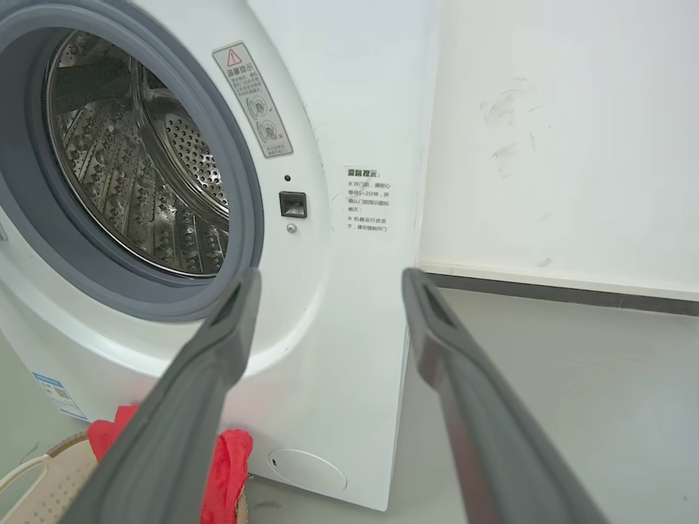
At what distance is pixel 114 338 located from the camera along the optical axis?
470mm

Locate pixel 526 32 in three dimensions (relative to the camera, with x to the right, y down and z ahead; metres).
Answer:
(0.331, -0.430, 0.673)

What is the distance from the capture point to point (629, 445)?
2.049 ft

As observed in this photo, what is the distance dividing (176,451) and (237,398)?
0.416 metres

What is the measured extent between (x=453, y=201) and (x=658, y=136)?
40.3 cm

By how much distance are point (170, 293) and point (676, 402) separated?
91.3 cm

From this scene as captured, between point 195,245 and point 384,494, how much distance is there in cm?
54.7

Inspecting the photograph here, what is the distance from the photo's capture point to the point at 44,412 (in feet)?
2.171

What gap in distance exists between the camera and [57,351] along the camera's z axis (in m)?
0.494

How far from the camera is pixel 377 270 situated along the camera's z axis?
0.291 m

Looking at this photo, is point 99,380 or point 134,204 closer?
point 99,380

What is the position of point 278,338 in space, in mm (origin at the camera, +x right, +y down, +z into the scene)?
(-78, 83, 387)

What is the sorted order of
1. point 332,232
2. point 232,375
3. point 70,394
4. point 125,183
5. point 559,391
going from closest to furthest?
point 232,375 < point 332,232 < point 70,394 < point 125,183 < point 559,391

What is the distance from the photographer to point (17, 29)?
268 mm

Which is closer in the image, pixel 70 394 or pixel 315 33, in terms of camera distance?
pixel 315 33

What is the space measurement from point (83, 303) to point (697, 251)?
1169 mm

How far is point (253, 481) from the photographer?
1.847 feet

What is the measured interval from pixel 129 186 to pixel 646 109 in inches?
39.27

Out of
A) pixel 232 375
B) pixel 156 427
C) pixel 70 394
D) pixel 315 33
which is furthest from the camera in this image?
pixel 70 394

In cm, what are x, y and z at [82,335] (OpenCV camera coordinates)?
(-37.1, 10.2, 46.8)

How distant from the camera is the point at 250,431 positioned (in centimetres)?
47.5

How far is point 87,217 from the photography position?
480 mm

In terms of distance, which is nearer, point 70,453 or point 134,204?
point 70,453
